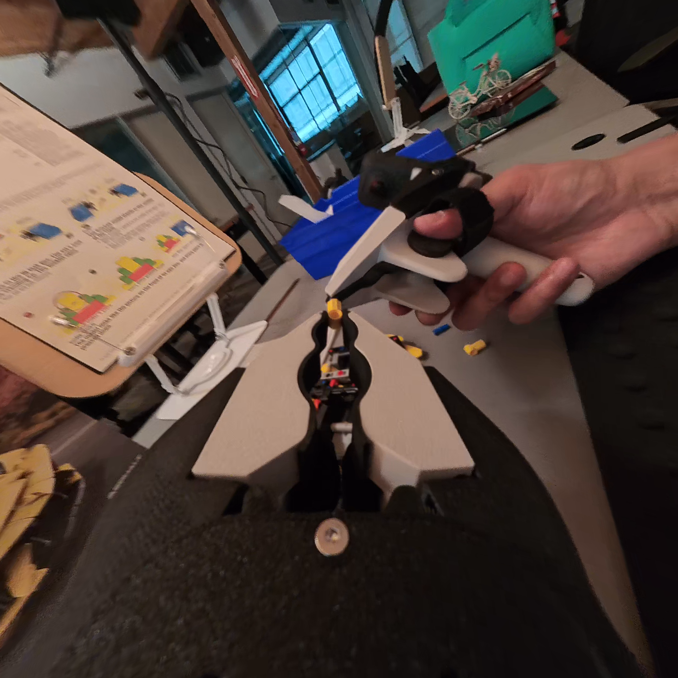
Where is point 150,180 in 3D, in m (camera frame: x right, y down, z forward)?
(-0.321, -0.270, 0.484)

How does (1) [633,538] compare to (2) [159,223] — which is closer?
(1) [633,538]

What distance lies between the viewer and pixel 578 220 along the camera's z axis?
16.7 cm

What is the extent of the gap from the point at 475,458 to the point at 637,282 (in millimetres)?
209

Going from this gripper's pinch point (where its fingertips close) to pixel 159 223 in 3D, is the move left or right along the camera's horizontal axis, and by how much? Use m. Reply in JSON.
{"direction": "left", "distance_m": 0.289}

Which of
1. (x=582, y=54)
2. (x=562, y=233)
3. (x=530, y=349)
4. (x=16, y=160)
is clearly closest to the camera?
(x=562, y=233)

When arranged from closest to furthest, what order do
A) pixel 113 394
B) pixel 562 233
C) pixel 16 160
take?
pixel 562 233 → pixel 16 160 → pixel 113 394

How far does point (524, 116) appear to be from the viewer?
60.2cm

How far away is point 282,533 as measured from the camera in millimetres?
50

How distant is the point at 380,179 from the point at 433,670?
28.1 centimetres

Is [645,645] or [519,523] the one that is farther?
[645,645]

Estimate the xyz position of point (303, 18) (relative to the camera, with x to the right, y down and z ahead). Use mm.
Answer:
(-588, -5263, 4667)

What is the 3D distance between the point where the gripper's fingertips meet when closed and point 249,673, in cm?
13.0

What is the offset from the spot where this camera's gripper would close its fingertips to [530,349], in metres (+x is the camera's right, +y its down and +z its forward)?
(0.147, 0.023, 0.065)

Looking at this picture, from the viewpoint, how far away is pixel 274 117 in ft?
12.337

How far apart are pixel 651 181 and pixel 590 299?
0.242ft

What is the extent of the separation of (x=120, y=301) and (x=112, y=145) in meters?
4.566

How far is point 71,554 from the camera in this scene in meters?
0.285

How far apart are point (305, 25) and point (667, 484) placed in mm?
7068

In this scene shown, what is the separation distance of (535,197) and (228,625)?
0.216m

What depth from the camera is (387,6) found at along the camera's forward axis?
3.721 feet

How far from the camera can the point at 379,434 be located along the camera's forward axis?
73mm

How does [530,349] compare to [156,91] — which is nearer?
[530,349]

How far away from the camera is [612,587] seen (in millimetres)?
120

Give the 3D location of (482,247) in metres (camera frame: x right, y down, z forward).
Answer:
(0.093, -0.060, 0.185)

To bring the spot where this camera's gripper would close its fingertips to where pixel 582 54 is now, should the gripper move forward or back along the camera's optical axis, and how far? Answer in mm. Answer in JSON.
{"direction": "forward", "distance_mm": 752}

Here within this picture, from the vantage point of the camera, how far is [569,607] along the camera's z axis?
45 millimetres
